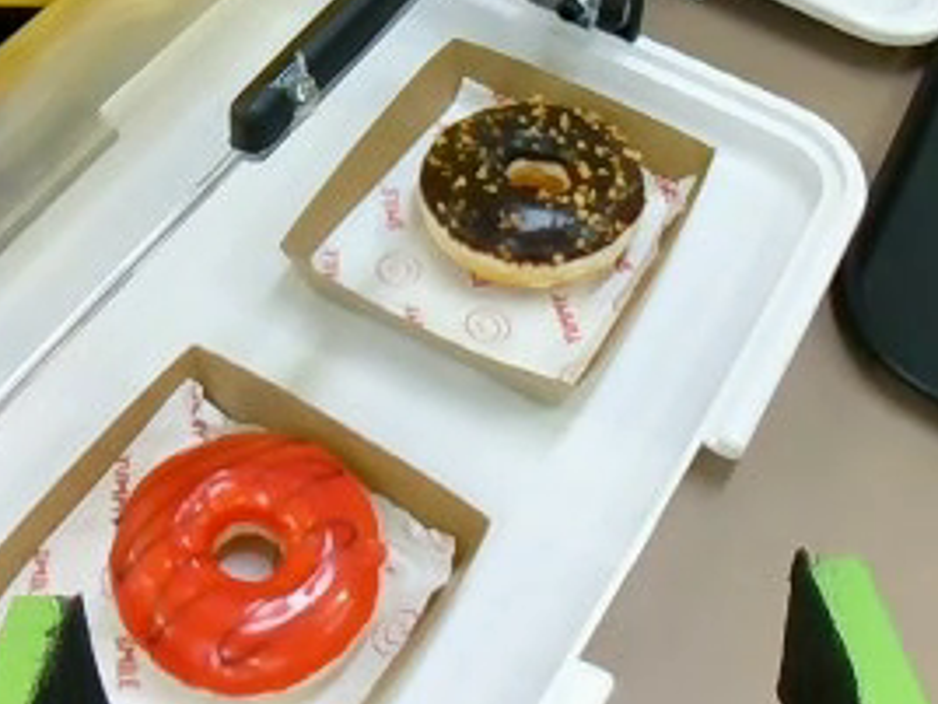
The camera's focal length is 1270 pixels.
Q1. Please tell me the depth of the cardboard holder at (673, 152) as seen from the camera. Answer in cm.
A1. ~53.9 cm

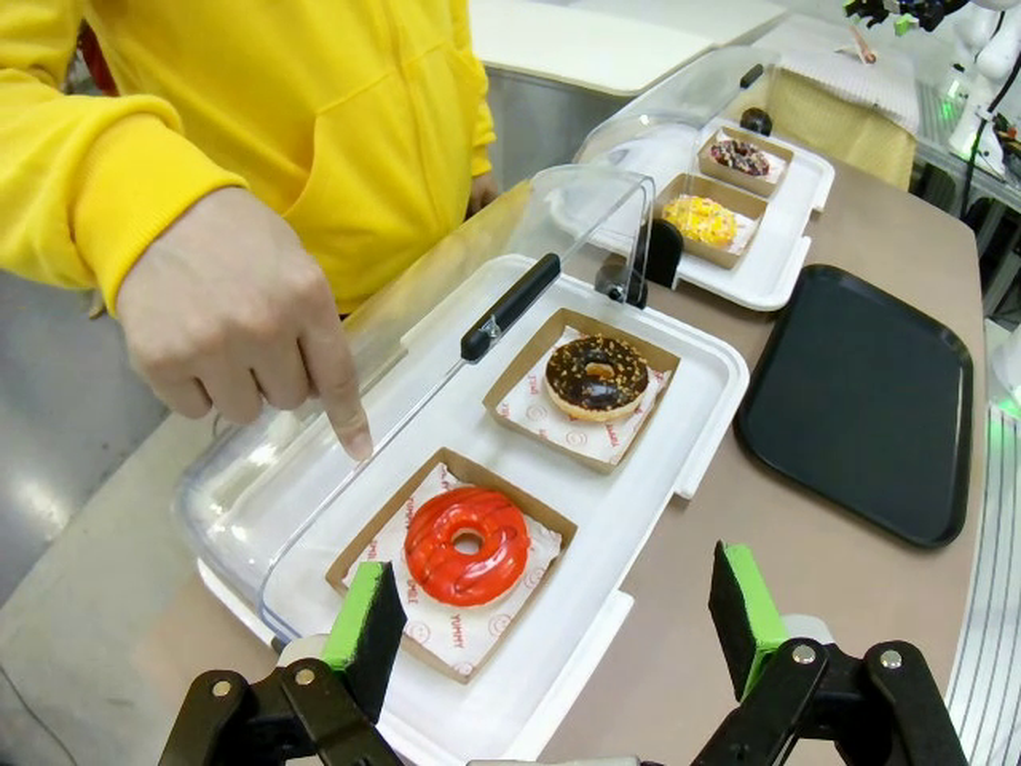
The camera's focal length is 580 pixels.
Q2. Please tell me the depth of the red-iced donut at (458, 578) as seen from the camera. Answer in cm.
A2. ~38.4 cm

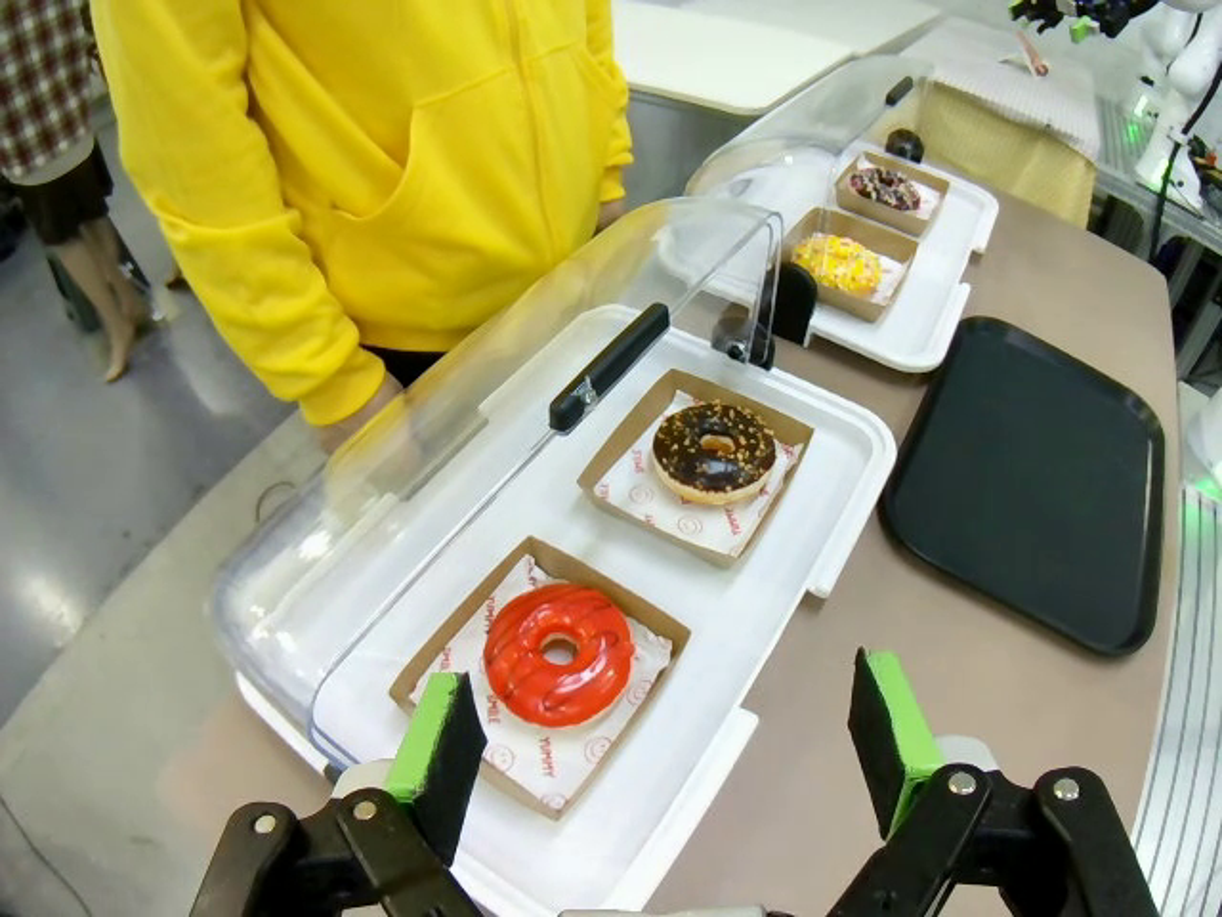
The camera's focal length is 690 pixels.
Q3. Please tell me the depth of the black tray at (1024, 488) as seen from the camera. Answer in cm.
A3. ~52.8 cm

